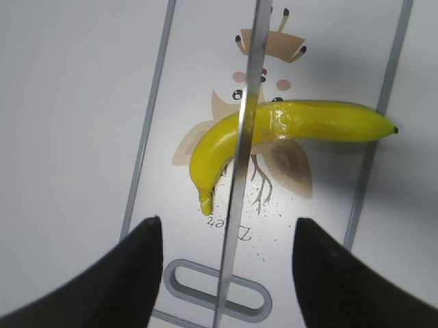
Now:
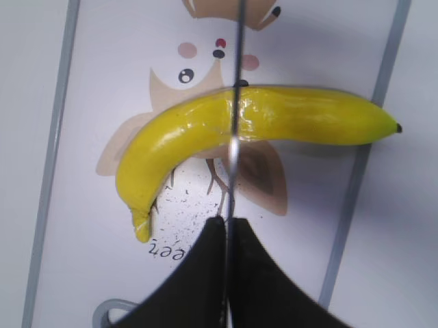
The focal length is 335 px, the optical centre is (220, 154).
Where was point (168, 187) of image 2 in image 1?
[222, 175]
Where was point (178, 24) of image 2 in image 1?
[233, 58]
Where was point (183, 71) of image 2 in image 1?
[236, 91]
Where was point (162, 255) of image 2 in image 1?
[217, 226]
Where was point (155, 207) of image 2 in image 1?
[214, 189]
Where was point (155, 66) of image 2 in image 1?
[216, 88]
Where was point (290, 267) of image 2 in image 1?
hidden
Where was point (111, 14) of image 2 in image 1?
[187, 53]
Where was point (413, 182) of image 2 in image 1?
[411, 173]
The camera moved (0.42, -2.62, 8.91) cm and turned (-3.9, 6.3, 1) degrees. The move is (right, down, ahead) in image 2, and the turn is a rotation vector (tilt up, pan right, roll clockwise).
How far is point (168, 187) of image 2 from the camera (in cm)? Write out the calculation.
Same point in image 1: (222, 175)
Lens distortion: small
Without the rotation = (222, 175) rotated by (3.9, -6.3, -1) degrees = (185, 152)
Shift in y = 152 - 187 = -35 px
Pixels from centre = 152 - 154 = -2 px
Depth = (focal length * move down - pixels from centre * move ahead) / shift = (335 * (-2.62) - (-2) * 8.91) / (-35) = (-877.7 - (-17.82)) / (-35) = -859.88 / (-35) = 24.6 cm
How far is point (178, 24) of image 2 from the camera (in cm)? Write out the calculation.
Same point in image 1: (233, 58)
Lens distortion: small
Without the rotation = (233, 58) rotated by (3.9, -6.3, -1) degrees = (194, 33)
Shift in x = 194 - 178 = 16 px
Pixels from centre = 194 - 220 = -26 px
Depth = (focal length * move right - pixels from centre * move ahead) / shift = (335 * 0.42 - (-26) * 8.91) / 16 = (140.7 - (-231.66)) / 16 = 372.36 / 16 = 23.3 cm
